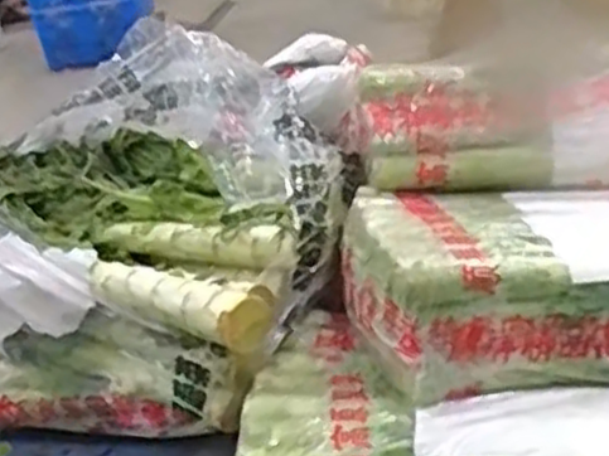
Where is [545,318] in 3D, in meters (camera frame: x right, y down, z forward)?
(0.232, 0.087, 0.885)

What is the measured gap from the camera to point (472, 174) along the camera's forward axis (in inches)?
41.83

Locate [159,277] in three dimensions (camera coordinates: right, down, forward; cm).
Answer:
(-15.4, 5.3, 99.8)

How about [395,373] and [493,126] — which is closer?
[395,373]

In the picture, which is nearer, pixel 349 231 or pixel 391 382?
pixel 391 382

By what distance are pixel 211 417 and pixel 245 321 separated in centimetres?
17.7

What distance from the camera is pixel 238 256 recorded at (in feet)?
3.559

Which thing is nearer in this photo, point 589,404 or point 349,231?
point 589,404

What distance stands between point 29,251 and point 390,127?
44.1 cm

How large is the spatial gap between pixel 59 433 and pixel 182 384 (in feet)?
0.910

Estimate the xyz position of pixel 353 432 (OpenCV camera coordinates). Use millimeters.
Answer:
(47, 197, 893)

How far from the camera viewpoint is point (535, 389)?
35.94 inches

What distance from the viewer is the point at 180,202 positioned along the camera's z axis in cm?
115.9

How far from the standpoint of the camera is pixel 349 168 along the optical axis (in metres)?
1.128

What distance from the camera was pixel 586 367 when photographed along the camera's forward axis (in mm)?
905

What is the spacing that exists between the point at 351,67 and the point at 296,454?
625mm

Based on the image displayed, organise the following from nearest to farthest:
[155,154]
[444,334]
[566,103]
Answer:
[444,334]
[566,103]
[155,154]

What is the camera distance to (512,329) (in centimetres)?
88.1

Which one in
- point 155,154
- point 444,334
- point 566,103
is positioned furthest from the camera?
point 155,154

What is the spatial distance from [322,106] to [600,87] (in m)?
0.388

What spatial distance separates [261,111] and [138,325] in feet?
1.135

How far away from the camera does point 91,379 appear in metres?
1.138

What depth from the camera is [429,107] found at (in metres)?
1.077
